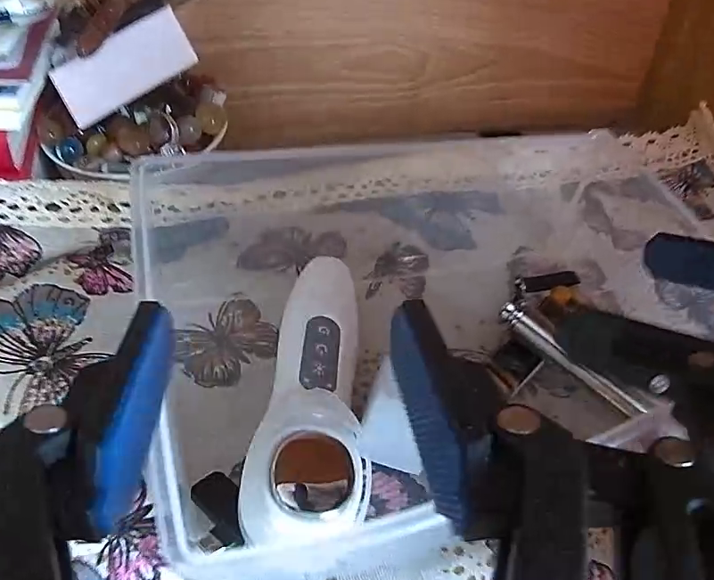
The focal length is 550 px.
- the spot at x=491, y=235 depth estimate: 32.3 cm
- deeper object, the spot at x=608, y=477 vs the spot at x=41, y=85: the spot at x=41, y=85
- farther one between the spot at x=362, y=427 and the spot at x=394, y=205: the spot at x=394, y=205
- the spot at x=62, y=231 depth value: 23.6 cm
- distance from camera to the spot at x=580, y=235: 33.5 cm
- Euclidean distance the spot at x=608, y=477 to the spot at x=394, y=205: 26.1 cm
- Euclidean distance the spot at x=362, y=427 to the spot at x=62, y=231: 16.8 cm
